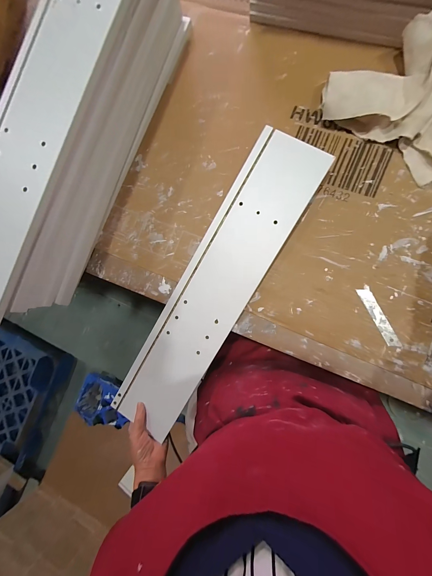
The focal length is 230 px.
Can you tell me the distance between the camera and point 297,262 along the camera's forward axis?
15.15 inches

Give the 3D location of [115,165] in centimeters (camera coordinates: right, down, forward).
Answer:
(-17.5, -21.3, 40.4)

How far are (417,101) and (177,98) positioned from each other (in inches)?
15.11

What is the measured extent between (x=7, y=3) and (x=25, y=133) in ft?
1.29

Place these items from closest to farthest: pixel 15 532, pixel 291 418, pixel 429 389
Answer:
pixel 291 418 → pixel 429 389 → pixel 15 532

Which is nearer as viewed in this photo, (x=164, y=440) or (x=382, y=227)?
(x=382, y=227)

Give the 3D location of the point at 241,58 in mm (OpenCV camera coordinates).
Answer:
(47, -413, 416)

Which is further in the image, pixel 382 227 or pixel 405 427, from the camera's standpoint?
pixel 405 427

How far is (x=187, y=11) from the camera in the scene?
16.83 inches

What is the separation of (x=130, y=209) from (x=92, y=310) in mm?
1030

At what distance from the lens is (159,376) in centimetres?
42.1

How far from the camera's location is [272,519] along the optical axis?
144mm

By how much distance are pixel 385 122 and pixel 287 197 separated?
0.595ft

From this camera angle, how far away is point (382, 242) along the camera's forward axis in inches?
14.25

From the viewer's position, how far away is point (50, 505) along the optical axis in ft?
3.56

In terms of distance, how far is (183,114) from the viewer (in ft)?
1.40

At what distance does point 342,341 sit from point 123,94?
20.56 inches

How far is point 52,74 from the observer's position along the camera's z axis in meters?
0.34

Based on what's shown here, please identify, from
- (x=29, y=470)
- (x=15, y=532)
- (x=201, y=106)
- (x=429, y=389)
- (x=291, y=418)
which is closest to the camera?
(x=291, y=418)

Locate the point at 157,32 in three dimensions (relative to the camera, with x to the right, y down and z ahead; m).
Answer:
(-0.096, -0.419, 0.380)

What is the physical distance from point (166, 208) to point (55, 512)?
4.992ft

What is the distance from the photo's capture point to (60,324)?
1.31 m
